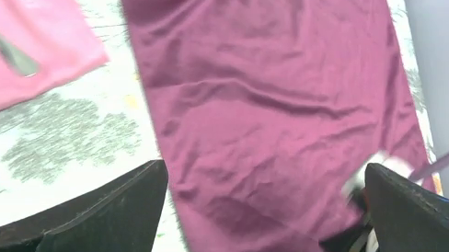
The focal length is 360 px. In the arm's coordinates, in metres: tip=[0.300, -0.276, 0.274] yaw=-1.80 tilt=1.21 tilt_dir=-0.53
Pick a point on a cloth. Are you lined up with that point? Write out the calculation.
Cloth: at (273, 75)
Going straight down, the gripper lands at: (107, 193)
Gap right in the picture: about 0.192 m
Gap up in the picture: about 0.161 m
Picture right, in the arm's axes = (cos(yaw), sin(yaw)) = (cos(-1.80), sin(-1.80)) = (-0.227, -0.974)
Picture up, in the arm's axes = (-sin(yaw), cos(yaw)) = (0.974, -0.227)
Move = gap right * picture right + gap up * picture up = 0.192 * (-0.227, -0.974) + 0.161 * (0.974, -0.227) = (0.113, -0.224) m
Target = tip + move = (0.300, -0.276) + (0.113, -0.224) = (0.413, -0.500) m
Distance to move = sqrt(0.113^2 + (-0.224)^2) = 0.251 m
Lined up (within 0.02 m)? 0.251 >= 0.02, so no
